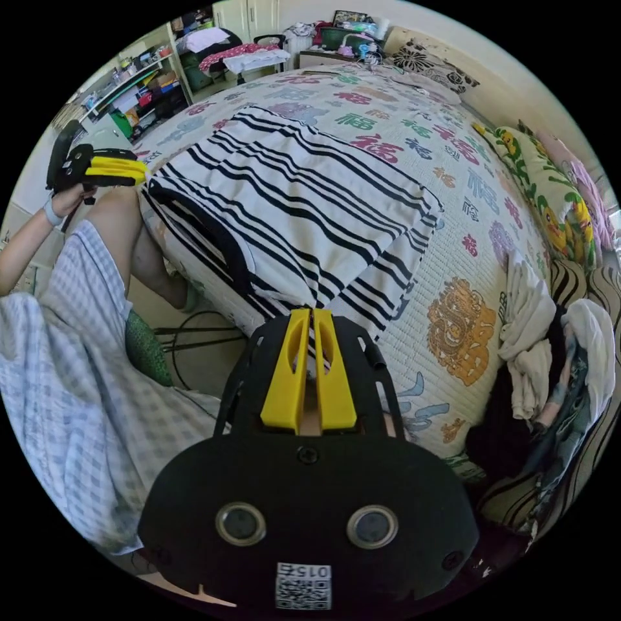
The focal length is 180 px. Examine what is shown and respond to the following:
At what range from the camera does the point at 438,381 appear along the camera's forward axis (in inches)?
8.37

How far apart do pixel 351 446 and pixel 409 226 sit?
0.274 m

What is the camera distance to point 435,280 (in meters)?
0.230

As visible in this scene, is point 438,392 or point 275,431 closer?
point 275,431

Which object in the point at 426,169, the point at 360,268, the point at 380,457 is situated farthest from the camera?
the point at 426,169

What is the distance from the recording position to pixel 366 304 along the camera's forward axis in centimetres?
21.8

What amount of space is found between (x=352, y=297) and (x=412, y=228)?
0.154 m

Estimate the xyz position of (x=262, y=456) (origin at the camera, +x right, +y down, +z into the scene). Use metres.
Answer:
(-0.015, 0.042, 0.043)

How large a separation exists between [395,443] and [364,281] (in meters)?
0.198

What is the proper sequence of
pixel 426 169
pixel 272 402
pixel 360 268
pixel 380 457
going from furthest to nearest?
pixel 426 169, pixel 360 268, pixel 272 402, pixel 380 457

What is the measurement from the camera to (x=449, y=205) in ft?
0.819

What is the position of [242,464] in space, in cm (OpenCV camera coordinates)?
(-2.0, 4.4, 4.0)

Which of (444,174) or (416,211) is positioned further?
(444,174)

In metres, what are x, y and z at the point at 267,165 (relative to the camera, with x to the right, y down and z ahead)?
(-0.071, -0.236, 0.226)

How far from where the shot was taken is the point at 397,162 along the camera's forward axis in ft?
0.830

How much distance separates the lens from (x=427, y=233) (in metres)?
0.239

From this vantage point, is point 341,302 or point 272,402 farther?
point 341,302

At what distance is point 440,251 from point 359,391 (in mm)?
284

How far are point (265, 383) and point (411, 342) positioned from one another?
0.210 meters

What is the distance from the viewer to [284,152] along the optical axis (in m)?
0.226

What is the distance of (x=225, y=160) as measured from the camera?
0.227m

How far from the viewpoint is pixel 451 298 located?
22.8cm

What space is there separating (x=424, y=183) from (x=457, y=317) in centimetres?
25.6
